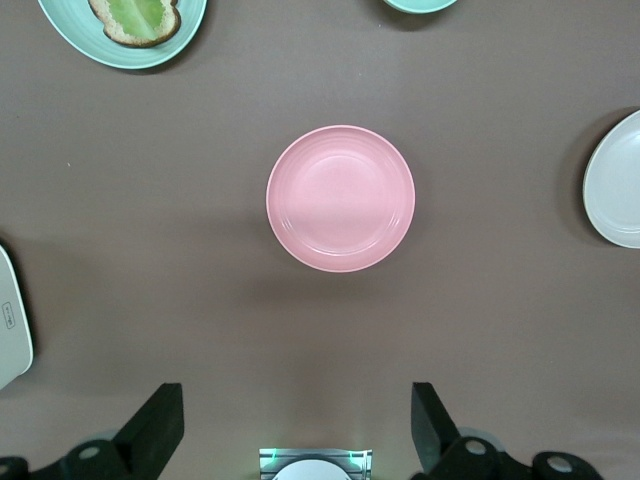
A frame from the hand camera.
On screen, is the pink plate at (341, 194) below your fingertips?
No
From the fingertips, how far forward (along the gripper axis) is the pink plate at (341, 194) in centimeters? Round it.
38cm
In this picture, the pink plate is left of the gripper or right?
Right
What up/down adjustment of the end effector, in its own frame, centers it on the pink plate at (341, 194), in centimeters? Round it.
10cm up
